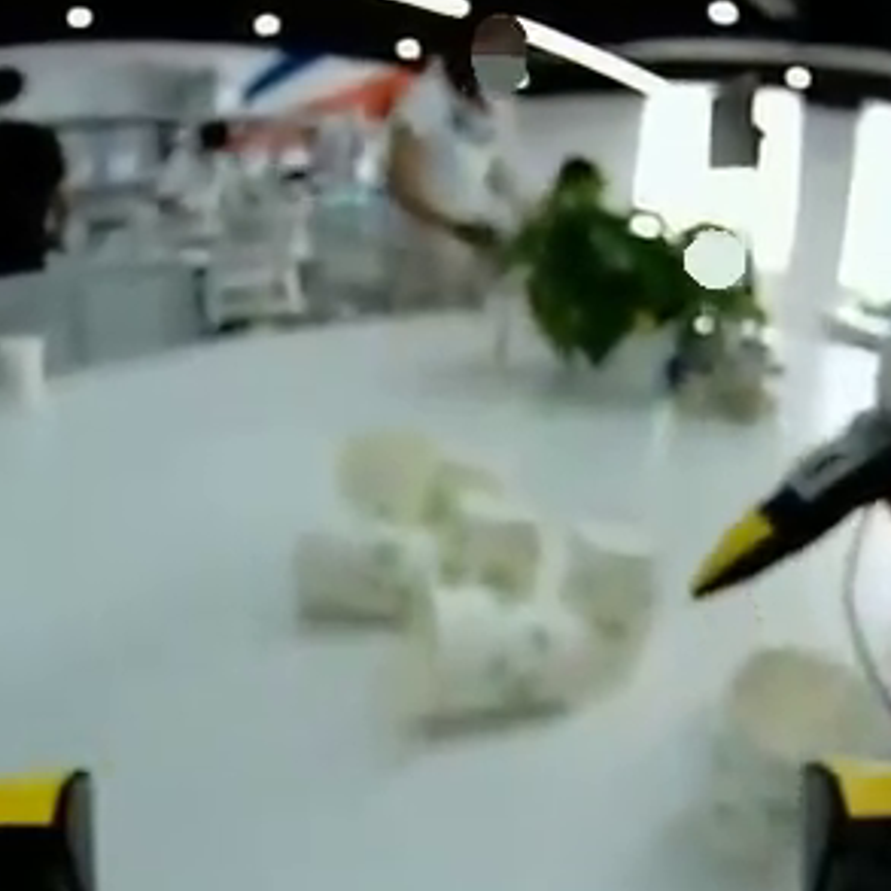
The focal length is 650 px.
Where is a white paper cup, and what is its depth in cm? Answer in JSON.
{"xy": [360, 573], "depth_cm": 39.1}
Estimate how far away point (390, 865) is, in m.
0.251
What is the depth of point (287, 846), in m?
0.254
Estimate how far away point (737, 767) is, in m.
0.229
